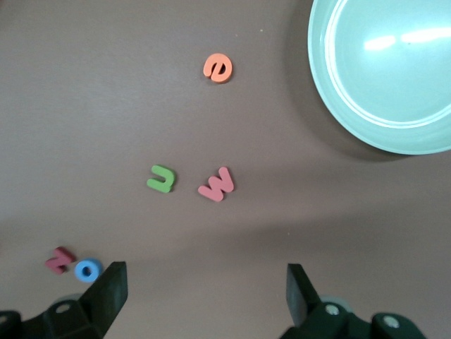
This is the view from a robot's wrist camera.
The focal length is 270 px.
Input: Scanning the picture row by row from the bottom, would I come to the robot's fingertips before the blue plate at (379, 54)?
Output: yes
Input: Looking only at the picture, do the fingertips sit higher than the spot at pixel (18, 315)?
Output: yes
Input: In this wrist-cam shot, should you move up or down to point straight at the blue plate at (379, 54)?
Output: up
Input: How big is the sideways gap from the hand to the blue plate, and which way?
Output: 15.0 centimeters right
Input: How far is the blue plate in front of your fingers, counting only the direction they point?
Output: 10.0 centimeters
